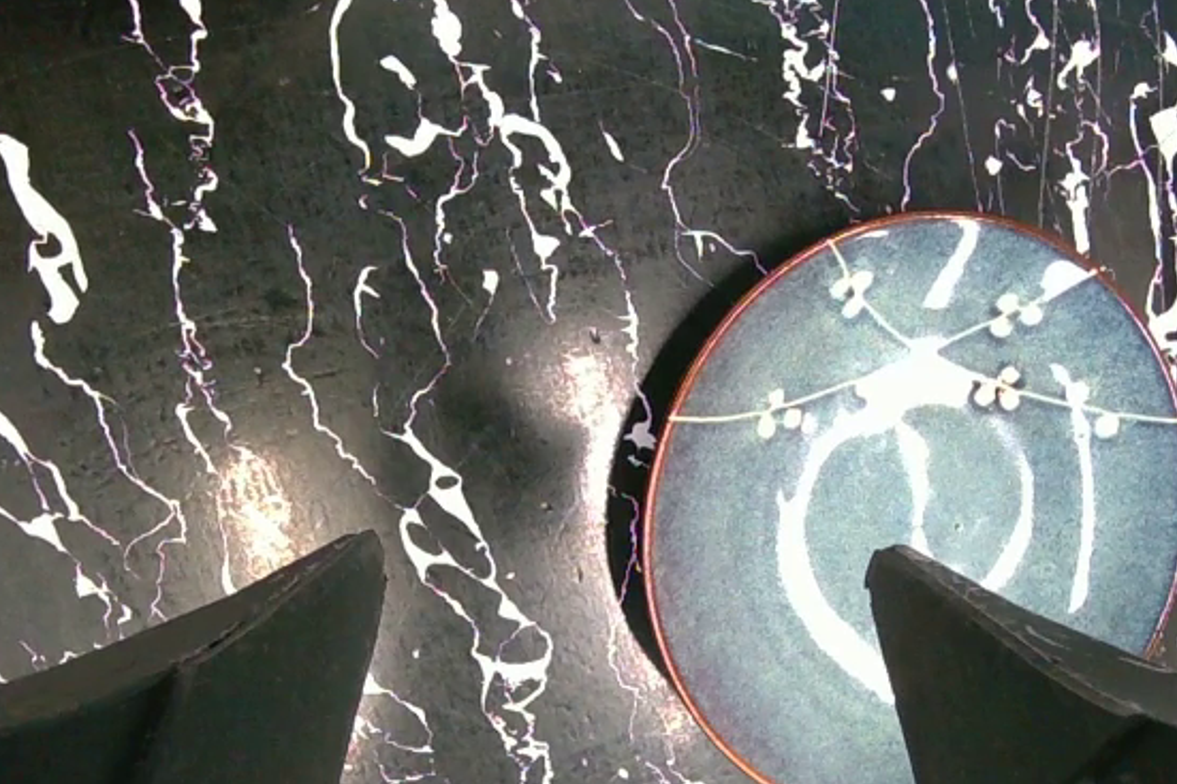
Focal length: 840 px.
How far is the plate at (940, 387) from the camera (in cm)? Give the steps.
Actual size ≈ 20.6 cm
Edges: (671, 672), (1141, 327)
Size in the image = √((1141 - 671)² + (672 - 327)²) = 583 px
Distance = focal length × actual size / size in the image = 840 × 20.6 / 583 = 29.7 cm
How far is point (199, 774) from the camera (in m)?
0.087
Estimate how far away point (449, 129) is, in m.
0.257
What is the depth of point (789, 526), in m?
0.289
